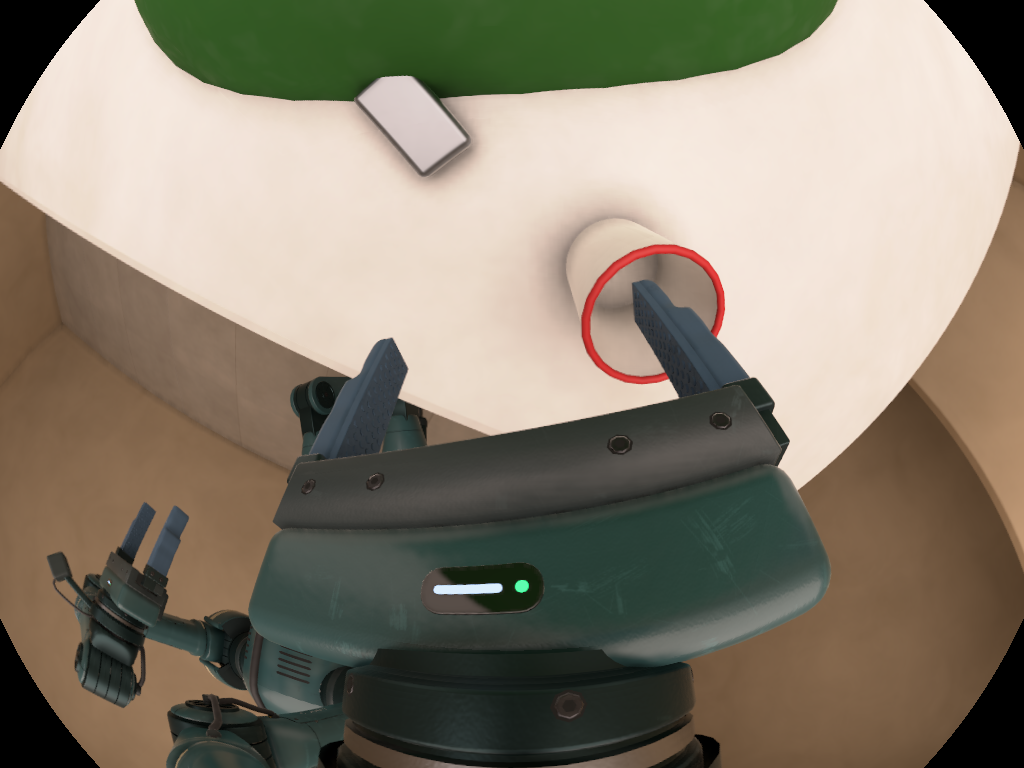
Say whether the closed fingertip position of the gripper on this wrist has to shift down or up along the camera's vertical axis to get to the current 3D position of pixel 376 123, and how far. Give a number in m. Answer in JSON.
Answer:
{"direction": "up", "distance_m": 0.170}

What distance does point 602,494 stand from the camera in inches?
2.06

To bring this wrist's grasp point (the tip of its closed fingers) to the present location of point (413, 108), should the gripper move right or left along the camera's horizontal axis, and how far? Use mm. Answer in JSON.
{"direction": "left", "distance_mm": 72}

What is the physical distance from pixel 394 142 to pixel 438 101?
0.149 feet

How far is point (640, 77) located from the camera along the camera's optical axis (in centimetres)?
17.5

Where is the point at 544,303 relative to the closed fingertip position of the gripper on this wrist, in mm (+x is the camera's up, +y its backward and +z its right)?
(50, -165, 31)

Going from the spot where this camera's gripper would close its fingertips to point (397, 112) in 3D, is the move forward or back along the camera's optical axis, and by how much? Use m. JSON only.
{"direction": "forward", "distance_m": 0.033}

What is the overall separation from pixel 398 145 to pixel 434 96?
47mm

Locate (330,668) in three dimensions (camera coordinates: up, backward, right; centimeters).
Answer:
(-43.0, -33.1, -27.4)

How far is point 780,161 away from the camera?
0.675 ft

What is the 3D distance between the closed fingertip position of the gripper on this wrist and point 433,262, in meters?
0.17

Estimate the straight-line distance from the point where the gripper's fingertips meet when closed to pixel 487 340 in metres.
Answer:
0.19

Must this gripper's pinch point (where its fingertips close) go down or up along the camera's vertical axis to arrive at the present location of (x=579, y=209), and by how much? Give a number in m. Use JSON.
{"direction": "up", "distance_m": 0.122}

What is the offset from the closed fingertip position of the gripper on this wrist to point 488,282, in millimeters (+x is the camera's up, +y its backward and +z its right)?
(67, -150, -22)

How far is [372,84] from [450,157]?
0.09 m

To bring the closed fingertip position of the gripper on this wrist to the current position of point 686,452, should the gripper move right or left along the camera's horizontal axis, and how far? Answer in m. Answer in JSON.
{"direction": "right", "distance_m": 0.031}

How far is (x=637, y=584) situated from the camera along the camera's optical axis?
39mm

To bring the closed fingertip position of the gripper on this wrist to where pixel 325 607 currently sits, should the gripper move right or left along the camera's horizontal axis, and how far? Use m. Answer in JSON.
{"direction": "left", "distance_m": 0.033}

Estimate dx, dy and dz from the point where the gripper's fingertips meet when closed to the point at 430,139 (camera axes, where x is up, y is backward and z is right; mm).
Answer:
(154, -49, -60)

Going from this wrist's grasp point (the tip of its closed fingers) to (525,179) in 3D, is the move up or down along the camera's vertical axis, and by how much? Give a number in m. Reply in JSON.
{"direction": "up", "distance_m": 0.141}
